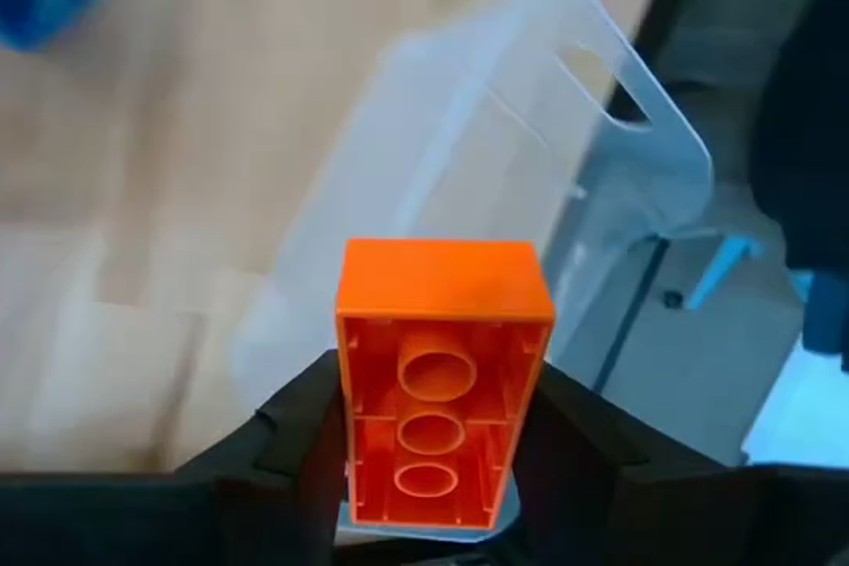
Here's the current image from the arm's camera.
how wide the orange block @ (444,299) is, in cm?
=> A gripper closing on the orange block @ (444,299) needs an opening of about 3.0 cm.
